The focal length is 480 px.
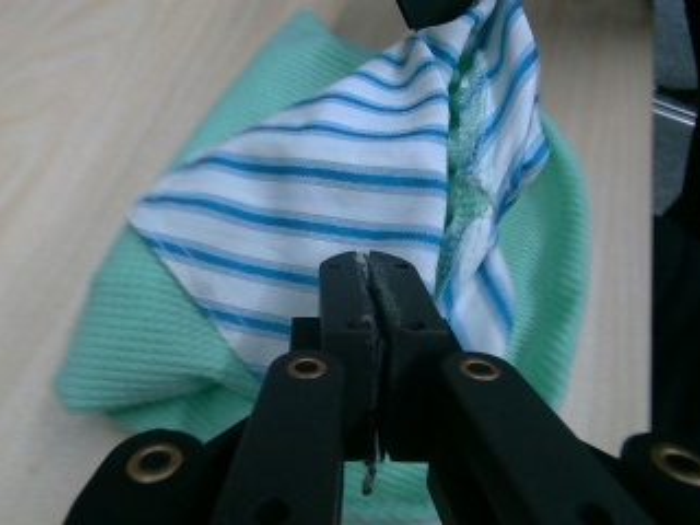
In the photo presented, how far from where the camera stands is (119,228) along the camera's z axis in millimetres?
155

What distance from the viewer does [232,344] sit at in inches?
4.23

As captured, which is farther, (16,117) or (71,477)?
(16,117)

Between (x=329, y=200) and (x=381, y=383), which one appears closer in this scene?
(x=381, y=383)

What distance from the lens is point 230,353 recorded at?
0.361 ft

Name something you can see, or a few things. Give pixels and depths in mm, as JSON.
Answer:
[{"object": "mint-green ribbed cloth", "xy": [154, 337], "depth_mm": 119}]

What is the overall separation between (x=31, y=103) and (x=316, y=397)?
176mm

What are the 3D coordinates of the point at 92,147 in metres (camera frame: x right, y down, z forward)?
(-0.094, -0.042, 0.166)

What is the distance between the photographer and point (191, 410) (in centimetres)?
11.6

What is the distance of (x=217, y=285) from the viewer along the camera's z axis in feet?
0.412

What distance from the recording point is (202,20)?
204mm

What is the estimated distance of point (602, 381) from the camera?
0.162m

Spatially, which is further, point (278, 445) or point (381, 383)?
point (381, 383)

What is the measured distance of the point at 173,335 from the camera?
0.120 m

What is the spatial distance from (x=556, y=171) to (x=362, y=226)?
111 millimetres

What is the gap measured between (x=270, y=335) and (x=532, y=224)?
120mm

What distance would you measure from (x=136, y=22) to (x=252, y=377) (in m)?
0.173

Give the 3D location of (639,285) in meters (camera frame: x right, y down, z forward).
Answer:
(0.107, 0.009, 0.182)
